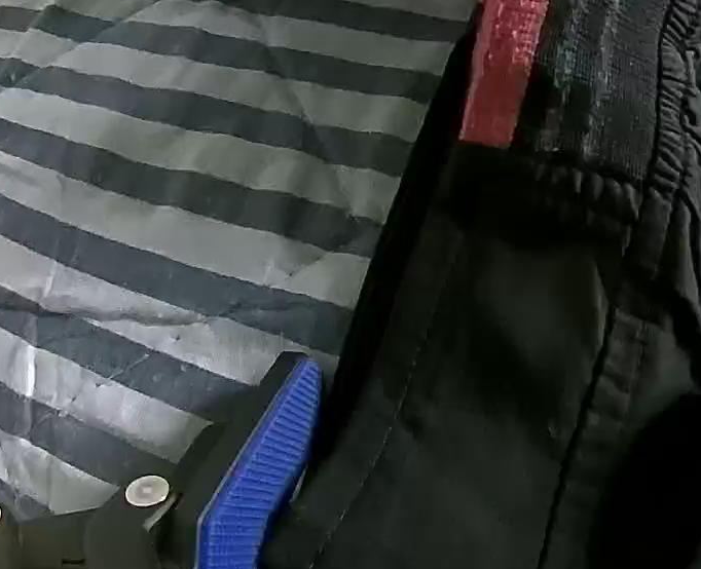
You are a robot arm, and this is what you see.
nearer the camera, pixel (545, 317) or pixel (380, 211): Pixel (545, 317)
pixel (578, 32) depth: 12 cm
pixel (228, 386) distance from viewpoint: 13 cm
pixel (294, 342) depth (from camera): 13 cm
